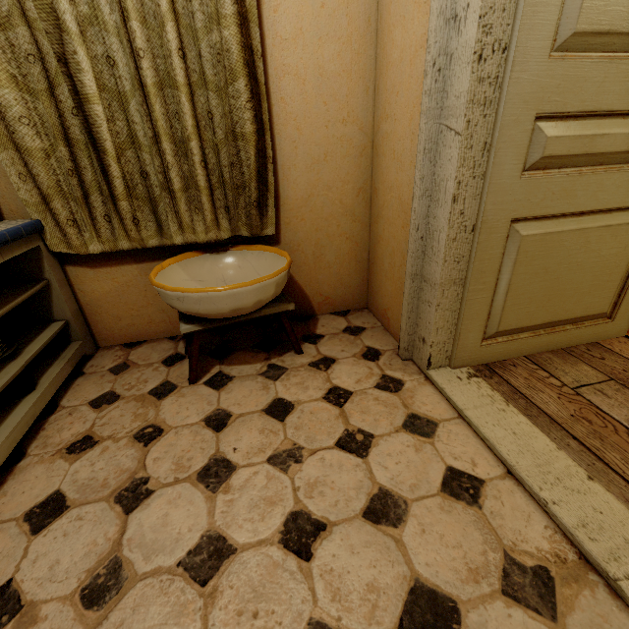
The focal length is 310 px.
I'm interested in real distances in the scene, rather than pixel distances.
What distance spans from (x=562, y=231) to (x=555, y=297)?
1.12 feet

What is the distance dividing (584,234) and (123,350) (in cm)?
254

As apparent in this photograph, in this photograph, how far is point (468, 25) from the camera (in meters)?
1.02

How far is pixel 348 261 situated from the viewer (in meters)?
2.15

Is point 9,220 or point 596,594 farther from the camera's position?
point 9,220

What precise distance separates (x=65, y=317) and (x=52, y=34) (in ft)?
4.21

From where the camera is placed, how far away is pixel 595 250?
1466 millimetres

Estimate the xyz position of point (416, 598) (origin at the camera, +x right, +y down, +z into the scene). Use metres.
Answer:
(0.27, 0.75, 0.83)

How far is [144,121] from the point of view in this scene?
1.48 metres

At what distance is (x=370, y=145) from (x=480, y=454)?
66.4 inches

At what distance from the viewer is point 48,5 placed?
1209 mm

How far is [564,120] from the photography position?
3.86 feet

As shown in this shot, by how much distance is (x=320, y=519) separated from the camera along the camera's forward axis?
101cm

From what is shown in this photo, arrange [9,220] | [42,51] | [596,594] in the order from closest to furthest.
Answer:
[596,594] < [42,51] < [9,220]

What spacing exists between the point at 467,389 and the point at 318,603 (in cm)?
104

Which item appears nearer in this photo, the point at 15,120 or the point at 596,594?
the point at 596,594

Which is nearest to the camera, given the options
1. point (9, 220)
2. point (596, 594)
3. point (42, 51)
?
point (596, 594)

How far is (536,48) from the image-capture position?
1024mm

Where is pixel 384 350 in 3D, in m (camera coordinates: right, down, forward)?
(0.41, 0.21, 1.84)

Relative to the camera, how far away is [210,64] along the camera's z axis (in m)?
1.45

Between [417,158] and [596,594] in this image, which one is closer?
[596,594]

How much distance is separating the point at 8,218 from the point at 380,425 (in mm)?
2103

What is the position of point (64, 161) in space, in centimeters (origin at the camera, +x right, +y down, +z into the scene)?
(-119, -73, 150)
